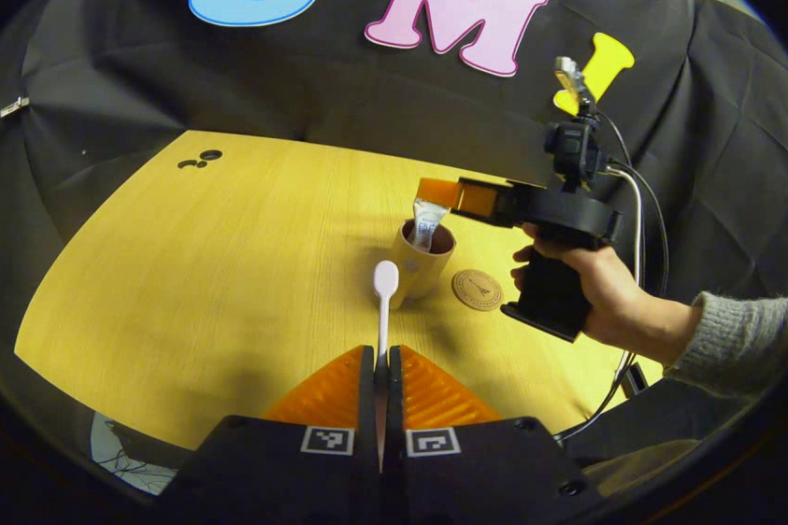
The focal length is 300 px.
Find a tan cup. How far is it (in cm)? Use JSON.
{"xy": [421, 264], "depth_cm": 34.6}
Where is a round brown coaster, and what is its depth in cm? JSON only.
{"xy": [475, 288], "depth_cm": 44.5}
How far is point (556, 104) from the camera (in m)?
0.629
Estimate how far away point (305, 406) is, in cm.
8.1
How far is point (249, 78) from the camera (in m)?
0.547
